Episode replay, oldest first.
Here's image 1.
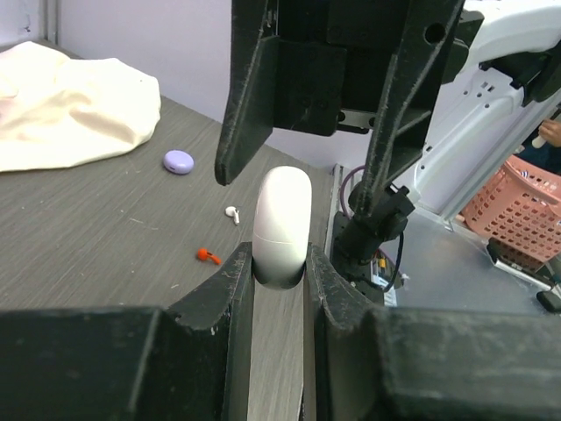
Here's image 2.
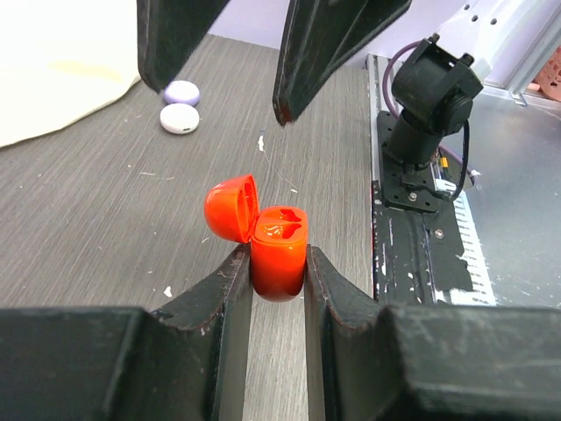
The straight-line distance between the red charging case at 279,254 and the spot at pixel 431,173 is 412 mm.
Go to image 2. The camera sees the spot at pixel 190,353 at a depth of 50 mm.
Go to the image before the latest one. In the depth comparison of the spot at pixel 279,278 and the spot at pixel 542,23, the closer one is the spot at pixel 279,278.
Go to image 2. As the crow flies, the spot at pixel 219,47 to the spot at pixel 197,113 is 226 mm.
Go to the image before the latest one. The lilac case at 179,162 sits 560 mm from the camera.
